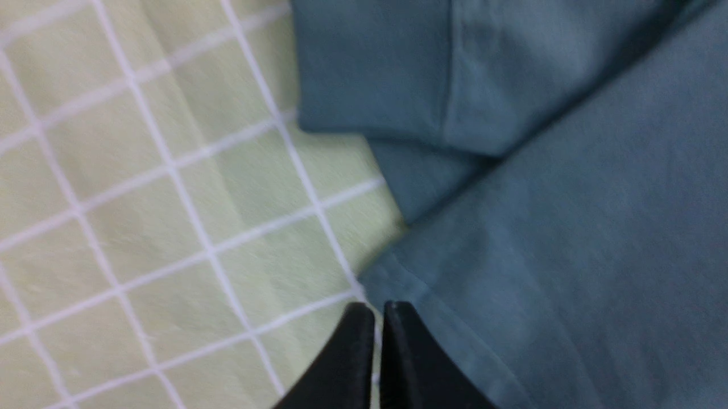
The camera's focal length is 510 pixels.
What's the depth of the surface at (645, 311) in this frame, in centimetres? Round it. 19 cm or so.
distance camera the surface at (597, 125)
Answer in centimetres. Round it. Somewhere near 17 cm.
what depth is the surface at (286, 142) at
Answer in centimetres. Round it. It's about 19 cm away.
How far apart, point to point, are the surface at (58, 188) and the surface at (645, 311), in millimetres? Somewhere around 227 mm.
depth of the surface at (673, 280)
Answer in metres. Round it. I'd say 0.18 m.
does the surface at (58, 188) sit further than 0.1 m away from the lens Yes
